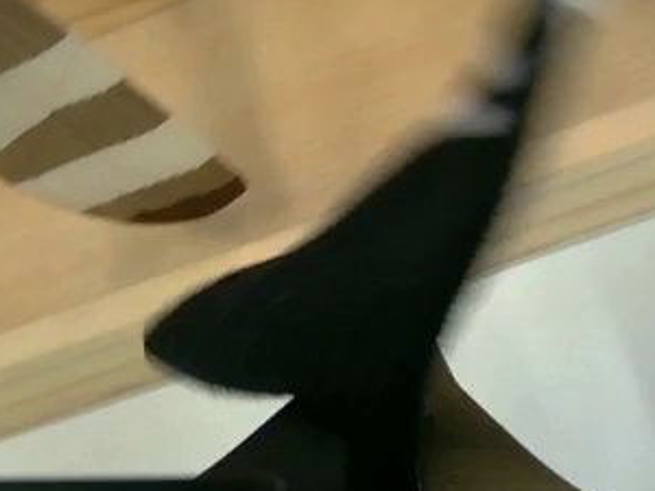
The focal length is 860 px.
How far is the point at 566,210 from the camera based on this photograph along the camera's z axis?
306 mm

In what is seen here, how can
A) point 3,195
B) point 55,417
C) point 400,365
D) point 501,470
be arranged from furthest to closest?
point 3,195 → point 55,417 → point 400,365 → point 501,470

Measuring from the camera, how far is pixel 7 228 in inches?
16.92

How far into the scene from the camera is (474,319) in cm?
32.5

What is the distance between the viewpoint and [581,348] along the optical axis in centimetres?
30.5

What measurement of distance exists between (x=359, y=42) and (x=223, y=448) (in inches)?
7.92

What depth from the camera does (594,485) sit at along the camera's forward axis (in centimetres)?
28.1

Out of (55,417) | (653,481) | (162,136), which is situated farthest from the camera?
(55,417)

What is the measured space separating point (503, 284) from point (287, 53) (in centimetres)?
17.3

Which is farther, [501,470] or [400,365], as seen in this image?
[400,365]

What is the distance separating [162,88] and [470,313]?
21.1 cm

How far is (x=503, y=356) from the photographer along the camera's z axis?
1.030ft

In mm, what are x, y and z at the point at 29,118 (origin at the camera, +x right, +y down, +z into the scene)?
(-99, -42, 289)

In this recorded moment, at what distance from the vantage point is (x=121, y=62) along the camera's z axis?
0.466m

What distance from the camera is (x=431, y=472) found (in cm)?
8.2

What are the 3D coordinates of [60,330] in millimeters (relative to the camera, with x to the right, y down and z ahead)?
(-99, 32, 325)

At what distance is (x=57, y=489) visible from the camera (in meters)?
0.036

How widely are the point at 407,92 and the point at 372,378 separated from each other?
294 mm

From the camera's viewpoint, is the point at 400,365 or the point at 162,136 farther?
the point at 162,136

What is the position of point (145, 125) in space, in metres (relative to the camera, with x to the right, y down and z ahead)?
(-0.065, -0.043, 0.312)

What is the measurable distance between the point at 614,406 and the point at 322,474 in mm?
236

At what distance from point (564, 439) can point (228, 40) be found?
0.268m
